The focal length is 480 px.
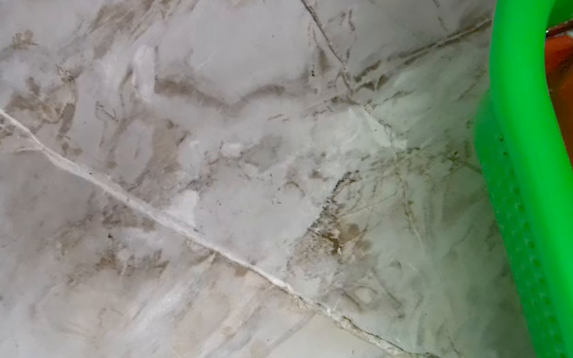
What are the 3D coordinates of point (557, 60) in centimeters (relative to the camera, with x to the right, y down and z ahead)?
(10.8, -4.5, 22.2)

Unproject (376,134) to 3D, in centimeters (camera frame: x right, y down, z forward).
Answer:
(4.4, -2.1, 26.1)

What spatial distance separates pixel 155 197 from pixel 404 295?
13.5 cm

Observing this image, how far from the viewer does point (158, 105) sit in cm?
25.0

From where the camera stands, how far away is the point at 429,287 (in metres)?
0.25

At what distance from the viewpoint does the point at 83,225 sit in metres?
0.23

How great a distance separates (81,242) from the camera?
0.766 feet

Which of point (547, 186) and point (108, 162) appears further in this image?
point (108, 162)

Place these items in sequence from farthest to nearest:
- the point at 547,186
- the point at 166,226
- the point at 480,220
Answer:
the point at 480,220
the point at 166,226
the point at 547,186

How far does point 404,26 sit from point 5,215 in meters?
0.23

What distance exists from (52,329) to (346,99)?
190 mm

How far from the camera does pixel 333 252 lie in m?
0.25

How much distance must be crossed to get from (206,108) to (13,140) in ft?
0.35

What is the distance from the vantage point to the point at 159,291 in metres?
0.23

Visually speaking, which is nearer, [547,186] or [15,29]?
[547,186]

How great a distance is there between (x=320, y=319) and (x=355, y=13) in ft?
0.50

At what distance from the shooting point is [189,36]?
0.845ft

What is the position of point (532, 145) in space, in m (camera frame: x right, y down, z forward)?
(0.075, -0.009, 0.165)

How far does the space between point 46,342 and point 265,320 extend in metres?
0.11

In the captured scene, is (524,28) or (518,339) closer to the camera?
(524,28)

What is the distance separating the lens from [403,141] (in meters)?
0.26

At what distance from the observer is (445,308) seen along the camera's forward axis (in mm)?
251

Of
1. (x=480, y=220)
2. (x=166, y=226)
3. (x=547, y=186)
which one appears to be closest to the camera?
(x=547, y=186)
